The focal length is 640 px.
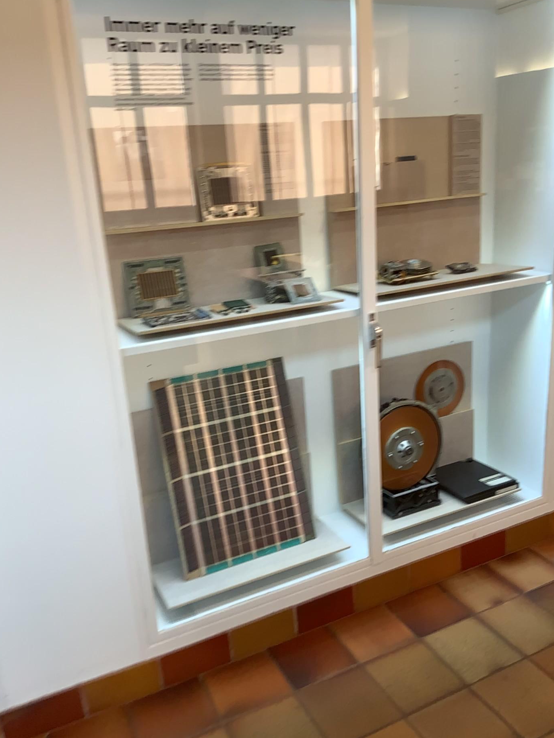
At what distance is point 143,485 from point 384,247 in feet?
4.28

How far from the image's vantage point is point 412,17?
240 centimetres

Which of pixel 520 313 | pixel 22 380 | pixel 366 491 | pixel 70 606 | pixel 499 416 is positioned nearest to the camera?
pixel 22 380

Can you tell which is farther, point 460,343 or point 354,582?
point 460,343

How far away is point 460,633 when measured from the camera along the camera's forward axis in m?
2.28

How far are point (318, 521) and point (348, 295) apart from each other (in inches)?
39.8

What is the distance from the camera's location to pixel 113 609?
6.57 feet

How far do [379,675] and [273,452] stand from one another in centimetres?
84

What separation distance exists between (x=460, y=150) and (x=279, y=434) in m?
1.38

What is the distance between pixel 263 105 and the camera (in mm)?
2219

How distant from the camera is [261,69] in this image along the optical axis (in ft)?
7.18

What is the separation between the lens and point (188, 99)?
2104 millimetres

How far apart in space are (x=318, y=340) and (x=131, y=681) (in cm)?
138

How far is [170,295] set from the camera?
2.19m

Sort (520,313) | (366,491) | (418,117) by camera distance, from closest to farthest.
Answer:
1. (366,491)
2. (418,117)
3. (520,313)

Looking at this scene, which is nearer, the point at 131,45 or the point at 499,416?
the point at 131,45

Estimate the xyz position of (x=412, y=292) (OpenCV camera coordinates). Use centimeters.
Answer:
(48, -27, 229)

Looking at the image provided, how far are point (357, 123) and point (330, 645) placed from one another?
1.80m

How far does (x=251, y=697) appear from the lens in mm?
2071

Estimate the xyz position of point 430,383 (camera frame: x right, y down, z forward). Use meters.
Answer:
(0.66, 0.06, 2.78)

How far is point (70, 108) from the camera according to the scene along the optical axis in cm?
177

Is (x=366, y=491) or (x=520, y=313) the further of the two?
(x=520, y=313)

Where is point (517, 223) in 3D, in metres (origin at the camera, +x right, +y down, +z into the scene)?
(0.98, -0.60, 2.62)
